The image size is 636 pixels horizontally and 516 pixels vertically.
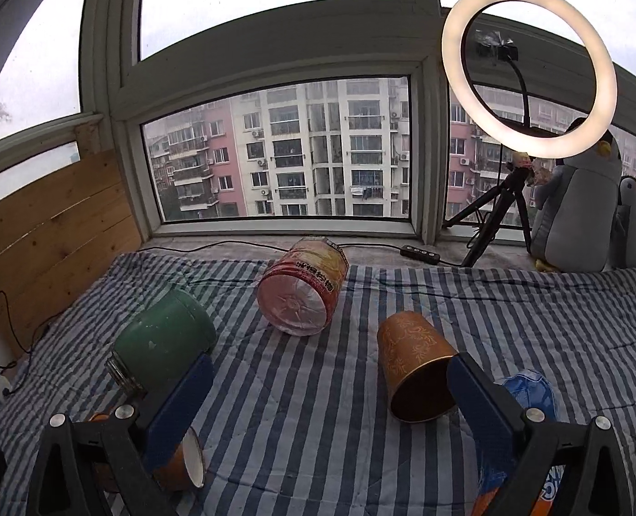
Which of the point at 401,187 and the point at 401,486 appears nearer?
the point at 401,486

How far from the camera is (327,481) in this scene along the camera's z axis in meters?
0.16

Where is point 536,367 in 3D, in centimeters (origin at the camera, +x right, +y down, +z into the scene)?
(22.7, 11.2, 21.0)

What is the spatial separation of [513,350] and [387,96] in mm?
444

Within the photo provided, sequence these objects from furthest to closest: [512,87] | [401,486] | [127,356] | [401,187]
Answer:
[401,187] > [512,87] > [127,356] > [401,486]

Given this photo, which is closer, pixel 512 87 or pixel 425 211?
pixel 512 87

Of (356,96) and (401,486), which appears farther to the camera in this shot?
(356,96)

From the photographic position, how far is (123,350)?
0.21m

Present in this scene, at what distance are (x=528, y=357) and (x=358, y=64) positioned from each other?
1.601 feet

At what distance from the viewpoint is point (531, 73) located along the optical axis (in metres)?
0.28

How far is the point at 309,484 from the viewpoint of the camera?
157mm

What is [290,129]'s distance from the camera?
1.664 ft

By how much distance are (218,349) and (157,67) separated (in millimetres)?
581

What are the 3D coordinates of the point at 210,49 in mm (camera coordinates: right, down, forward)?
(-207, -399, 395)

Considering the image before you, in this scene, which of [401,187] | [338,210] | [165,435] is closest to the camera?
[165,435]

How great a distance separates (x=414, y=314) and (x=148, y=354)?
25.4 cm

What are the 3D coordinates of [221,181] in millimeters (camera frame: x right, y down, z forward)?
(-221, -175, 601)

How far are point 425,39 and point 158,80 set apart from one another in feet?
1.72

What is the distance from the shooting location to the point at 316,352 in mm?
277

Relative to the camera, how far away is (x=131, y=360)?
20.9 cm

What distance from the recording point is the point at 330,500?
0.14m

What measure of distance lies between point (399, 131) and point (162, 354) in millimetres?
496

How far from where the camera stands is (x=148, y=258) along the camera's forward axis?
490 mm
